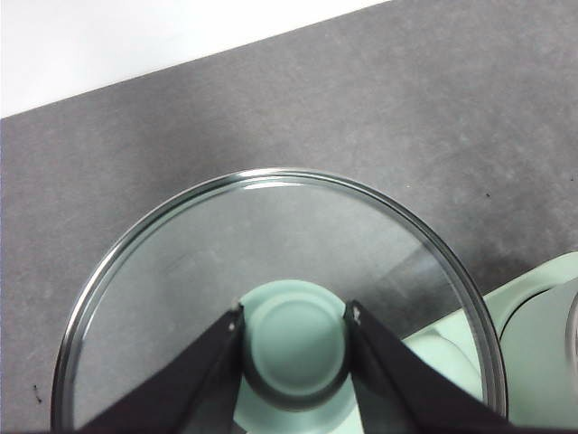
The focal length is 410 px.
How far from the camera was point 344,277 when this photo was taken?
0.39m

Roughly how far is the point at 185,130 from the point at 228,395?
37.7cm

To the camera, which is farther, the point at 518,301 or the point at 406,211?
the point at 518,301

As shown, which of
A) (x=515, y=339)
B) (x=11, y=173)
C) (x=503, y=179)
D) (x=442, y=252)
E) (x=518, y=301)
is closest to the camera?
(x=442, y=252)

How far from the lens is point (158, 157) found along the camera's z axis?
42.1 centimetres

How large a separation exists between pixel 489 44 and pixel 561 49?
0.10 m

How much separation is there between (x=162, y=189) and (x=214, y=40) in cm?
19.2

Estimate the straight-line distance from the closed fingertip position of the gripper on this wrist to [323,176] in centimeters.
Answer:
7.5

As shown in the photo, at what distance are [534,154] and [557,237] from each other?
0.325 feet

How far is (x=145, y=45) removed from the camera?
438mm

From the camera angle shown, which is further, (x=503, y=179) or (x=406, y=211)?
(x=503, y=179)

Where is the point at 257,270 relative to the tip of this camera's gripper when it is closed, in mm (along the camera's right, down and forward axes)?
(-37, 21, 262)

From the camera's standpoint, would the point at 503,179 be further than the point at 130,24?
Yes

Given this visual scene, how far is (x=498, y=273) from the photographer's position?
40.3 cm

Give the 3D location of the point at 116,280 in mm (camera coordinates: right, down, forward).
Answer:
(-69, 24, 158)

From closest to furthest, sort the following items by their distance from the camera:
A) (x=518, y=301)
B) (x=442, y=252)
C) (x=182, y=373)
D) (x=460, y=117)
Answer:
1. (x=182, y=373)
2. (x=442, y=252)
3. (x=518, y=301)
4. (x=460, y=117)

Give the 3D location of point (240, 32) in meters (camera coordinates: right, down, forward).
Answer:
(-0.064, -0.217, 0.482)

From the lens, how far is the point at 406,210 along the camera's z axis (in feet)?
0.57

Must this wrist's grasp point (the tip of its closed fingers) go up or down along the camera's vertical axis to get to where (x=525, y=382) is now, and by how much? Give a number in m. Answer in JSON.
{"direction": "down", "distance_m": 0.082}

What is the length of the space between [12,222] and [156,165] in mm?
139

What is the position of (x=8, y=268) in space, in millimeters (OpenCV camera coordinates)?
(-254, 46, 364)

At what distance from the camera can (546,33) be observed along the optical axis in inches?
21.45

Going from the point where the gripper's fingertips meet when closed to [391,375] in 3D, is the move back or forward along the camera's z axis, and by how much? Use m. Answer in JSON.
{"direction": "back", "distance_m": 0.043}

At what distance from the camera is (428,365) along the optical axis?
84 millimetres

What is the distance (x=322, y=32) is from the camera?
0.51 m

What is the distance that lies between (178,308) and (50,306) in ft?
0.35

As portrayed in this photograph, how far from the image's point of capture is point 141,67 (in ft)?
1.49
